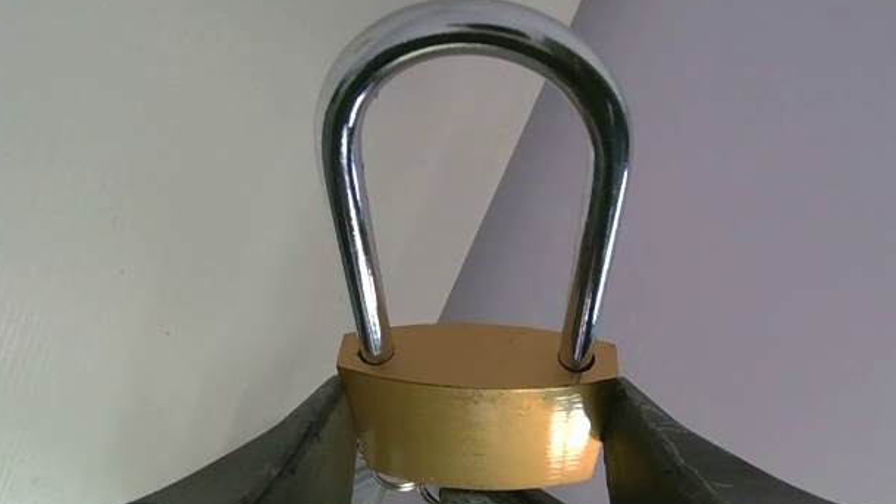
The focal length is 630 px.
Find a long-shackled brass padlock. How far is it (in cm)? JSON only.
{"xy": [479, 400], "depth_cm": 12.3}
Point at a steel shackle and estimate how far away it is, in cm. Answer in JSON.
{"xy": [445, 27], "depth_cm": 8.9}
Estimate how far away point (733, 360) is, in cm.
68.9
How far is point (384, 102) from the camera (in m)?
0.48
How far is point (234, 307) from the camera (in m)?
0.44
